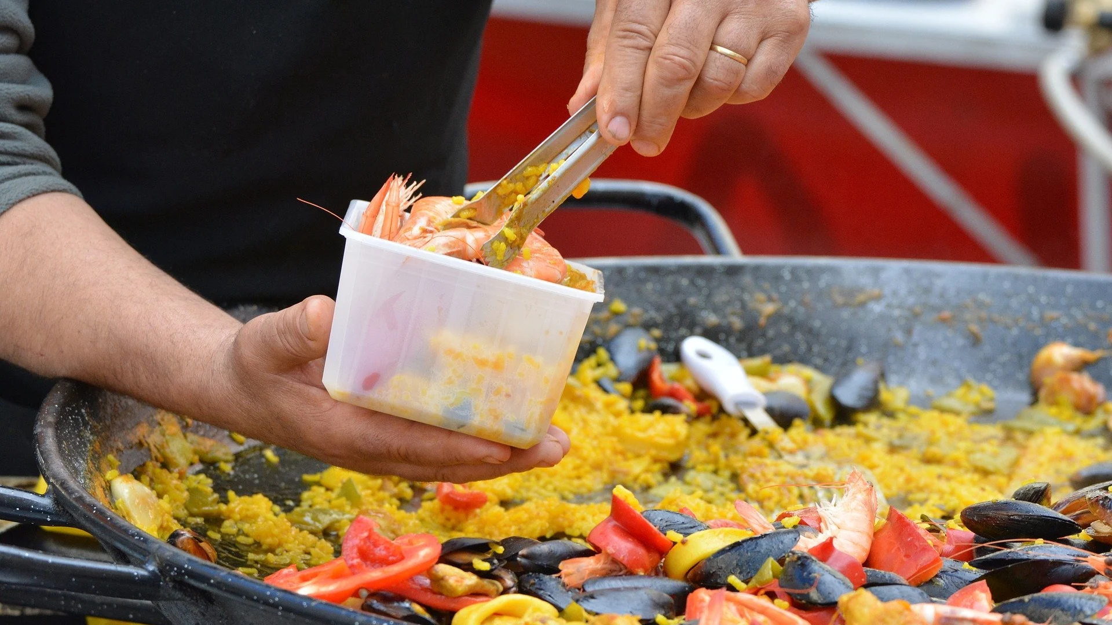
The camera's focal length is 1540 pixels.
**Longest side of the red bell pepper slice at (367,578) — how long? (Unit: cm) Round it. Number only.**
8

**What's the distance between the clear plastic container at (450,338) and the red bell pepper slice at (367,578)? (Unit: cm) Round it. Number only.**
13

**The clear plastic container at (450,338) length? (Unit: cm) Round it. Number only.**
13

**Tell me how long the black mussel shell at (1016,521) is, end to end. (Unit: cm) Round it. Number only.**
7

